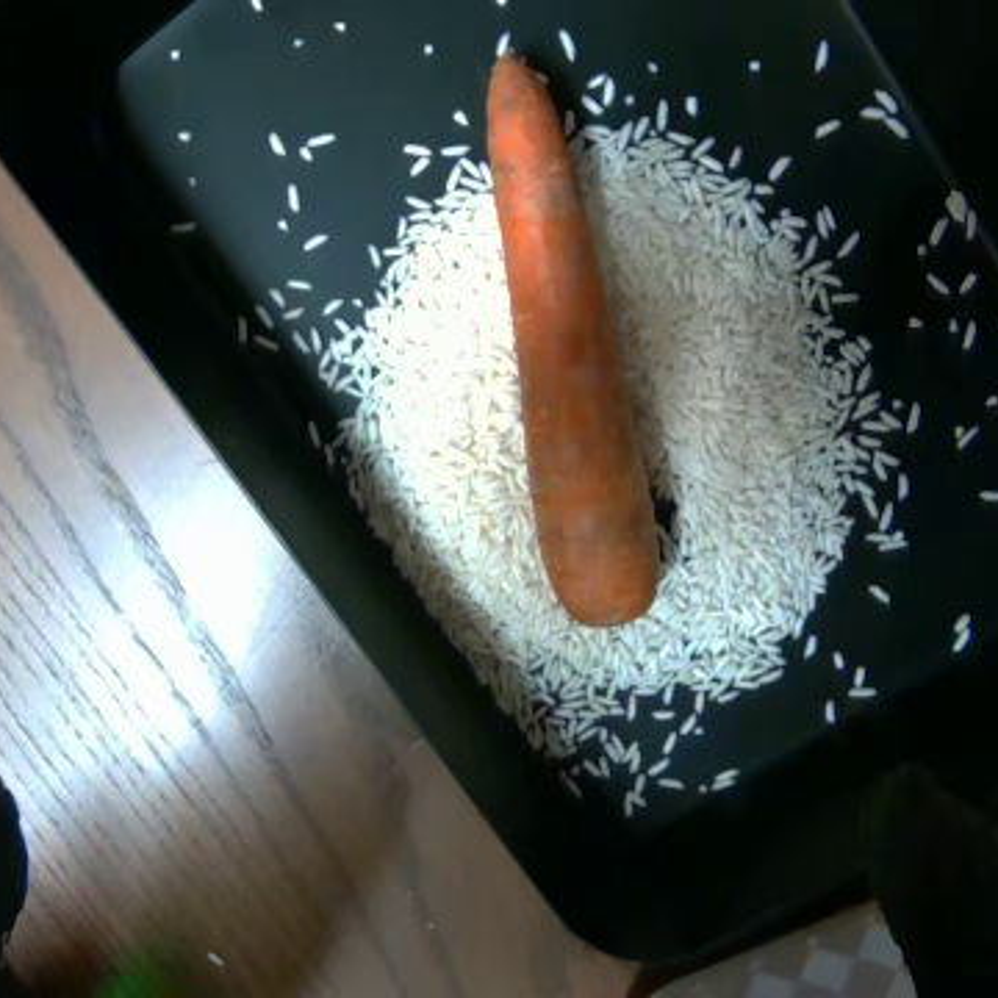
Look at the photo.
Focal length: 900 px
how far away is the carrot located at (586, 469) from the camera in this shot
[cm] 21cm.
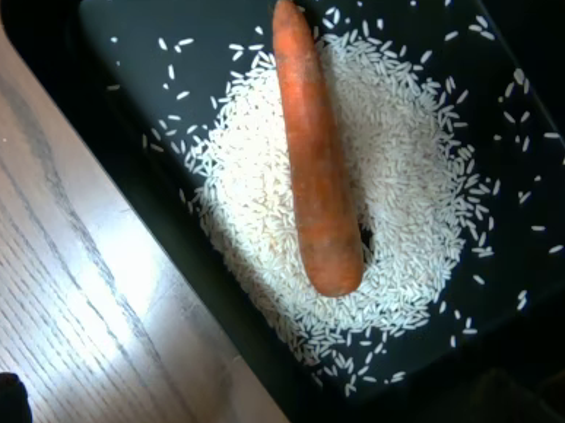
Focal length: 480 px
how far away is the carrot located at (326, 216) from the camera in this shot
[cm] 21cm.
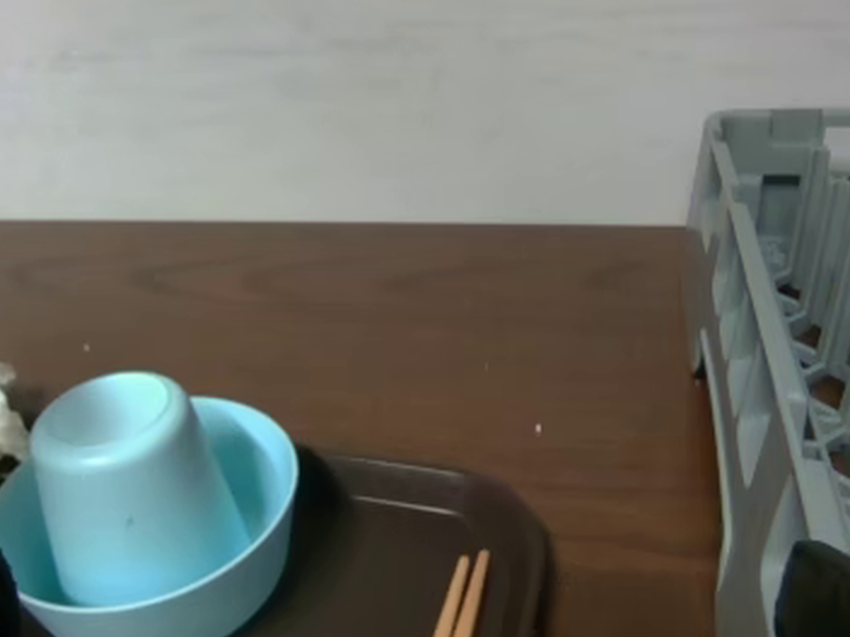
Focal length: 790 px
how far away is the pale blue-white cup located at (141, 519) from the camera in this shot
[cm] 26cm.
